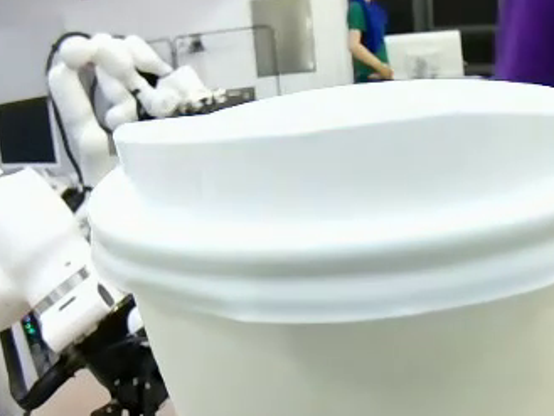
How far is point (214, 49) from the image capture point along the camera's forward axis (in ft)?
19.941

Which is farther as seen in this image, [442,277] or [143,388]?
[143,388]

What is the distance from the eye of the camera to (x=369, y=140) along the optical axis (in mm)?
62

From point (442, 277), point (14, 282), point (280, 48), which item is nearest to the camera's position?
point (442, 277)

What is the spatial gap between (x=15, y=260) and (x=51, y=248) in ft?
0.121

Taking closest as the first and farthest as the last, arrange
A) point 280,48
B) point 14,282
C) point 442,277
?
point 442,277
point 14,282
point 280,48

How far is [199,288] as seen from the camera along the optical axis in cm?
6.8

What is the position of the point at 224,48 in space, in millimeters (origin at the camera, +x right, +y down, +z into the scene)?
(-549, -1620, 6076)

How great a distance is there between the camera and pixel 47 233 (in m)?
0.551

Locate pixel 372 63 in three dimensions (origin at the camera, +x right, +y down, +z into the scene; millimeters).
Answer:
(645, -1010, 4134)

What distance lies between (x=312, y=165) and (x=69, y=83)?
219.0 centimetres

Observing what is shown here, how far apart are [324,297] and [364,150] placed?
15mm

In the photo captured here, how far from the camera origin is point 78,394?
0.908m

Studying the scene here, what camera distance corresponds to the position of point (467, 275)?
60mm

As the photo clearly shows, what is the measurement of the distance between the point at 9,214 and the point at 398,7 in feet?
19.953

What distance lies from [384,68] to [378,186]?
426.4cm

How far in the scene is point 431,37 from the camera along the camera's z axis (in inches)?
189.86

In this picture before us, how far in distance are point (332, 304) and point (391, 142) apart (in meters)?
0.018

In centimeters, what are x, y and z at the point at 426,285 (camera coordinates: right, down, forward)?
(1.5, 0.8, 6.0)

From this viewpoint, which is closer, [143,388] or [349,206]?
[349,206]

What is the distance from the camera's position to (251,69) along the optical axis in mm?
6141

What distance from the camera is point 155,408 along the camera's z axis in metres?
0.580

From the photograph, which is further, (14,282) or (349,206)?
(14,282)
